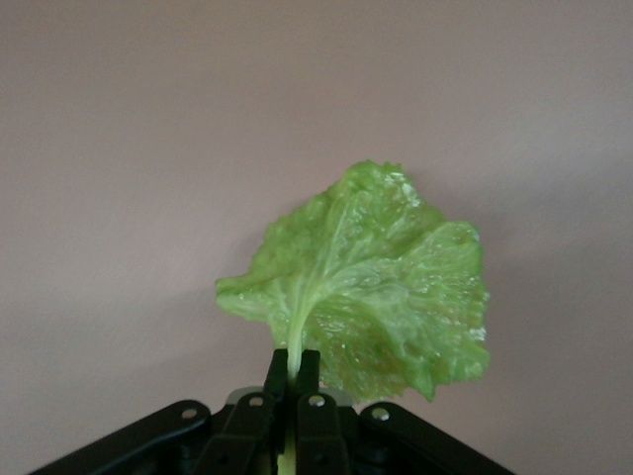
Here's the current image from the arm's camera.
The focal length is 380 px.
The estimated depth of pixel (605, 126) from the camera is 0.245 meters.
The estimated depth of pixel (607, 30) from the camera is 0.245 meters.
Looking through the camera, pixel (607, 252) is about 0.245 meters away.
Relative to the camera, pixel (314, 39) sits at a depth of 0.251 meters.
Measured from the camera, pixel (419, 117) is 0.249 meters away.
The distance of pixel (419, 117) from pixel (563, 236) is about 0.120 meters.
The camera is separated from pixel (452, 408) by 0.248 meters.
